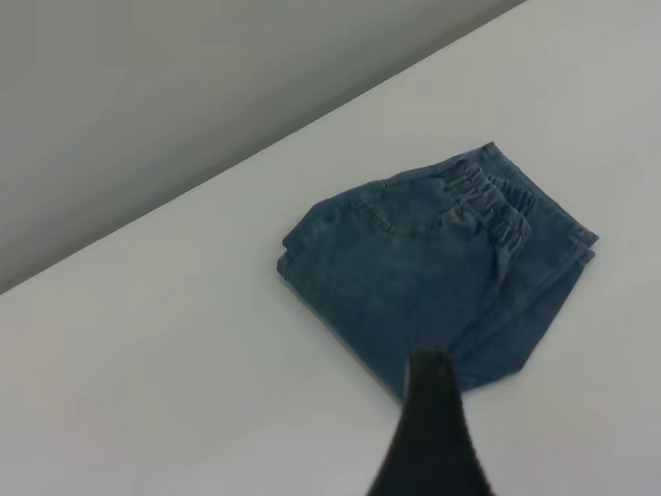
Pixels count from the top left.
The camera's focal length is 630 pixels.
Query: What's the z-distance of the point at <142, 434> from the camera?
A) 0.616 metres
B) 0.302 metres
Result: A) 0.616 metres
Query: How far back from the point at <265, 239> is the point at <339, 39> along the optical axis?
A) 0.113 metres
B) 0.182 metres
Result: A) 0.113 metres
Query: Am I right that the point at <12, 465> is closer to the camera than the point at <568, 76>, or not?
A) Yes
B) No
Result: A) Yes
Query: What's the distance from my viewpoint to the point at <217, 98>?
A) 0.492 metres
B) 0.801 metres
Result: B) 0.801 metres
